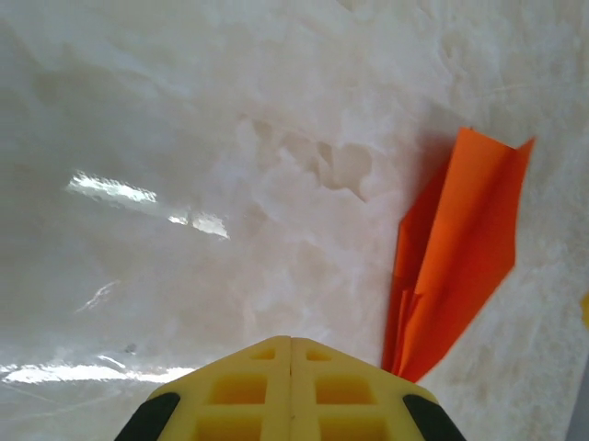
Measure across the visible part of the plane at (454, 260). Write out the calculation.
Physical span ≈ 14.1 cm
Opposite edges: (438, 362), (475, 131)
Span in pixels = √((475 − 438)² + (362 − 131)²) = 234 px
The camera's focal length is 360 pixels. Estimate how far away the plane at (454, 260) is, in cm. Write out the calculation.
Distance from the camera = focal length × physical span ÷ span in pixels = 360 × 14.1 ÷ 234 = 21.7 cm
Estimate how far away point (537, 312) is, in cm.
38.2
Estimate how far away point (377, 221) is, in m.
0.209
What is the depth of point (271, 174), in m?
0.162
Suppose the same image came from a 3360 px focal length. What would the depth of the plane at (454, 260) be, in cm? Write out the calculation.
Distance from the camera = focal length × physical span ÷ span in pixels = 3360 × 14.1 ÷ 234 = 202.5 cm
